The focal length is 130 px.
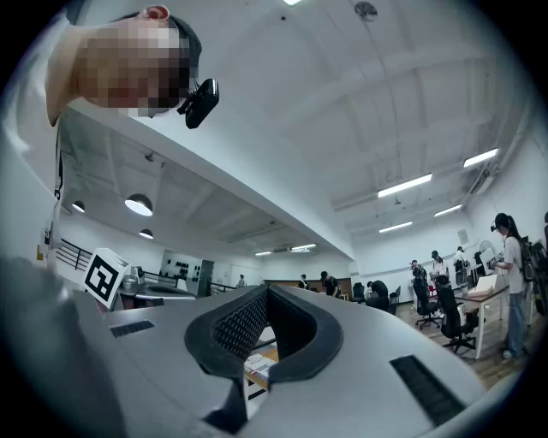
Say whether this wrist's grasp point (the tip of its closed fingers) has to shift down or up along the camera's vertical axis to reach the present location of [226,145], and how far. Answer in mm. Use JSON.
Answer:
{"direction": "up", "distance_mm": 795}

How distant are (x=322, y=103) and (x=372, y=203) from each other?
3.513 m

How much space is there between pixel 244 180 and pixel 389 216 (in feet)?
18.821

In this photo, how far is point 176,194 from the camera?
3779 mm

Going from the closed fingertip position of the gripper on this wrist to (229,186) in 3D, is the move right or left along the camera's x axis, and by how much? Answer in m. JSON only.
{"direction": "left", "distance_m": 0.419}

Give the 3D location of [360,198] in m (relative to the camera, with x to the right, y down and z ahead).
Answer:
(2.659, -0.622, 3.447)

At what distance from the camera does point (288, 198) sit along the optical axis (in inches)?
69.33

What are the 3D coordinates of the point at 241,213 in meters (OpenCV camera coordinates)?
(-1.156, -0.220, 4.640)

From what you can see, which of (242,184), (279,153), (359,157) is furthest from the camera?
(359,157)

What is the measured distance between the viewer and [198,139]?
911 mm

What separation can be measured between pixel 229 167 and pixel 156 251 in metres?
6.345

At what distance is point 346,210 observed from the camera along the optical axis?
4163 mm

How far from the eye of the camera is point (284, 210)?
1593mm

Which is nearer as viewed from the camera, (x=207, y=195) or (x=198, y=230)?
(x=207, y=195)

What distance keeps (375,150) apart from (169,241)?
7.860 metres

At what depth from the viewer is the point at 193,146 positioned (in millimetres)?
864

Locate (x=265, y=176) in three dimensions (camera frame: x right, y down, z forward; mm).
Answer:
(-82, -512, 1501)

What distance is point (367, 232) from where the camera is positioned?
16.593 feet

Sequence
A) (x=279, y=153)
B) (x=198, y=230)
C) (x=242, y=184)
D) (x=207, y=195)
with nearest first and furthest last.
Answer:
(x=242, y=184)
(x=279, y=153)
(x=207, y=195)
(x=198, y=230)

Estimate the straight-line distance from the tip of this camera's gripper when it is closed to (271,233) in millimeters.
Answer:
5984

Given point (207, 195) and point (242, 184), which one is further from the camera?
point (207, 195)

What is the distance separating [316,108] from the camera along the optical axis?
1.732 m

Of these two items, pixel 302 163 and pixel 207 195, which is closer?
pixel 302 163

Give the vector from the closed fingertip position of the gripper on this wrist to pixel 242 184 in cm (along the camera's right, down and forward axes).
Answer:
(-27.7, -38.7, 108.2)

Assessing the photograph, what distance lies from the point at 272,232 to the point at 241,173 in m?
4.807

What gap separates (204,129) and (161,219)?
233.07 inches

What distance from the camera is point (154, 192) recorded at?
3416mm
